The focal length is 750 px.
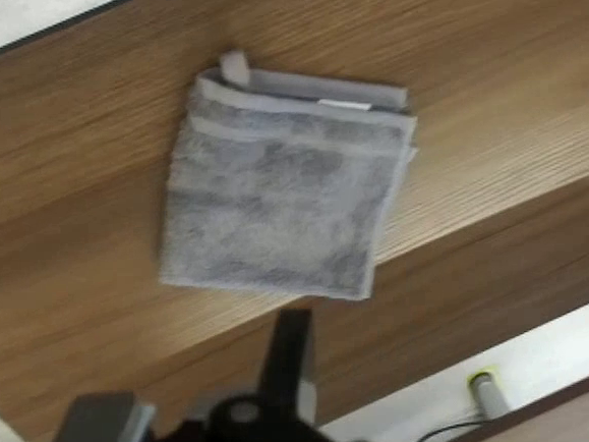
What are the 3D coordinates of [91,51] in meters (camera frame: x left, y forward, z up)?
(0.127, 0.501, 0.107)

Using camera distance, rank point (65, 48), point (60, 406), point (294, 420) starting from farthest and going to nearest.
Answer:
1. point (60, 406)
2. point (65, 48)
3. point (294, 420)

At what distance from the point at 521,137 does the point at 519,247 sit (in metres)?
0.115

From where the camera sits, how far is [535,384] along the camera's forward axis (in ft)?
5.416

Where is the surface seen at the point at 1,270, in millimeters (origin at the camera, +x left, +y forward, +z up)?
(210, 576, -37)

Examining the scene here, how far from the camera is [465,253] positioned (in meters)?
0.653

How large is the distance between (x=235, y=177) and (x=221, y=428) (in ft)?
1.445

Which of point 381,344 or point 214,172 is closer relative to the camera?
point 214,172

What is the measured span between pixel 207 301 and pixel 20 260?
14.2 cm

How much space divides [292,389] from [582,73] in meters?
0.525

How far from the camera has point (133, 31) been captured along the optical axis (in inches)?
19.68

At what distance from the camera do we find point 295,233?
0.587 m

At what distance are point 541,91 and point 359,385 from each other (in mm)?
324

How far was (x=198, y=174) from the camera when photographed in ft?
1.795

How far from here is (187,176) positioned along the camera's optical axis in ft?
1.808

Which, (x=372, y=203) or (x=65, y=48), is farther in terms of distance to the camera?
(x=372, y=203)

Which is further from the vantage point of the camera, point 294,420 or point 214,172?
point 214,172

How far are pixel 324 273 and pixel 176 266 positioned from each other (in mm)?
113

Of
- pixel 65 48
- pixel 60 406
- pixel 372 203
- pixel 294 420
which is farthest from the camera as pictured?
pixel 60 406

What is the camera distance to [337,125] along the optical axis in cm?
53.8

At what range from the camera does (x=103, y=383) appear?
0.653 meters

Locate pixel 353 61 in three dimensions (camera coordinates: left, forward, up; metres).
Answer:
(-0.043, 0.538, 0.114)

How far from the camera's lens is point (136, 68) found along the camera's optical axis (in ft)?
1.685
